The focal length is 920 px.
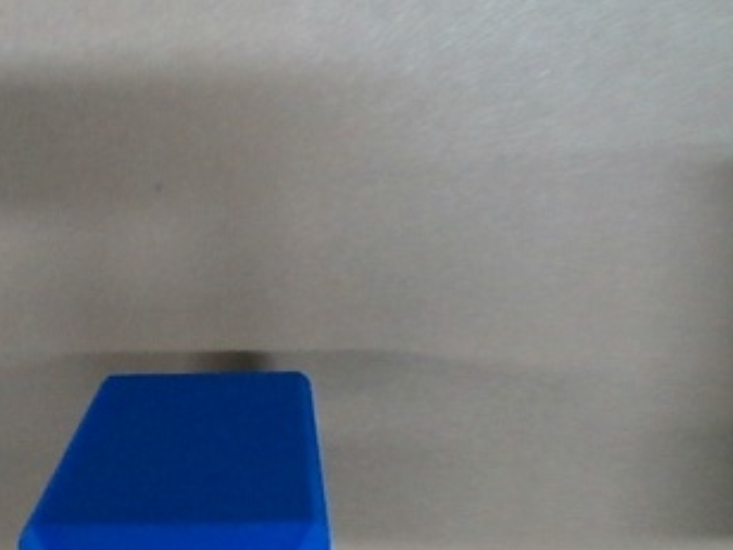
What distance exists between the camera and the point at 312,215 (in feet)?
0.699

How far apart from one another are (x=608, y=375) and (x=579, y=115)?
0.063 metres

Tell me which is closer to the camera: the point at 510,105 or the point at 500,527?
the point at 510,105

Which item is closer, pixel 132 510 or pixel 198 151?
pixel 132 510

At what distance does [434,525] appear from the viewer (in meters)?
0.234

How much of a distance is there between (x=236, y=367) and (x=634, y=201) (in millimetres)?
100

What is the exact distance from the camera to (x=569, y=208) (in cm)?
21.9

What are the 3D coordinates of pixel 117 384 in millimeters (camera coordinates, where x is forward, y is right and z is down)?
(190, -53, 23)

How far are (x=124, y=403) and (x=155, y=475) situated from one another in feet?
0.114

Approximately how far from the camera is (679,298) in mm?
226

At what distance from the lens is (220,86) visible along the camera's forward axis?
0.204 m

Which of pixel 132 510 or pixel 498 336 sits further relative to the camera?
pixel 498 336

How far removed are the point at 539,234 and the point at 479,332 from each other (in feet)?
0.088

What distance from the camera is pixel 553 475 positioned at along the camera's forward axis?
0.234m

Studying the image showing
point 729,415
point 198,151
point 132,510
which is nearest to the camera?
point 132,510

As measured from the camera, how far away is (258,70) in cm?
20.4

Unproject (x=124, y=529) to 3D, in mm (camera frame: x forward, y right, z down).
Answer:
(132, -36, 38)

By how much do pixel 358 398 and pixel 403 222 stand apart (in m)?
0.044

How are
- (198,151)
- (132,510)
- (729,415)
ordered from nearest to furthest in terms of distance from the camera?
(132,510)
(198,151)
(729,415)

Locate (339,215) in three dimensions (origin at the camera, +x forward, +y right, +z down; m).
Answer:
(0.214, -0.007, -0.014)

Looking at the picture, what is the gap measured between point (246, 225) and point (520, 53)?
0.236ft

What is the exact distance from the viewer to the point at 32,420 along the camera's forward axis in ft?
0.714

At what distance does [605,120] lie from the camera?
8.46 inches
